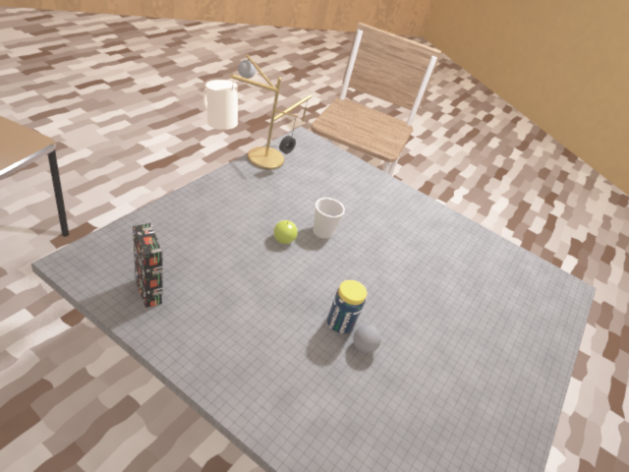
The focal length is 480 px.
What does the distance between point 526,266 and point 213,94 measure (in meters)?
1.052

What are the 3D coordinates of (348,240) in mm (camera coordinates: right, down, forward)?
(98, 13, 1383)

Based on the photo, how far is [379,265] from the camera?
1333mm

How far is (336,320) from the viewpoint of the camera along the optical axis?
109.7cm

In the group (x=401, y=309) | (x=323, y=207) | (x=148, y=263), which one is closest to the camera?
(x=148, y=263)

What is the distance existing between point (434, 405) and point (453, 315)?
0.939 feet

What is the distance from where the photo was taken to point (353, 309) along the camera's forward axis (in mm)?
1062

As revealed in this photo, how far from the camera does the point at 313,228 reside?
138.8 centimetres

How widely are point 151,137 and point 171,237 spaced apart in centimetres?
168.0

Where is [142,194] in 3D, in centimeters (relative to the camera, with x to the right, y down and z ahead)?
(-84.0, -20.4, 234.7)

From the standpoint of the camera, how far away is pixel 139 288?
3.580 feet

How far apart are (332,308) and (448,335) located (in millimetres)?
318

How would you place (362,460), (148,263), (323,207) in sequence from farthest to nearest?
(323,207) > (148,263) > (362,460)

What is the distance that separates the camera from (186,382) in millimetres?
954

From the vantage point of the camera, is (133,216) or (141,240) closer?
(141,240)

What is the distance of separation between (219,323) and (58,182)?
117.8 cm

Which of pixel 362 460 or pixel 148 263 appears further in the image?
pixel 148 263

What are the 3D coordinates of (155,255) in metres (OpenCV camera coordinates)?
(-0.322, 0.039, 0.971)

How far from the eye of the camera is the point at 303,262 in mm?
1277

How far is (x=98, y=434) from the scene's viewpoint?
1480 mm

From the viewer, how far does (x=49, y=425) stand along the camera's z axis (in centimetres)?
146.9

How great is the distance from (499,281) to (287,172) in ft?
2.412
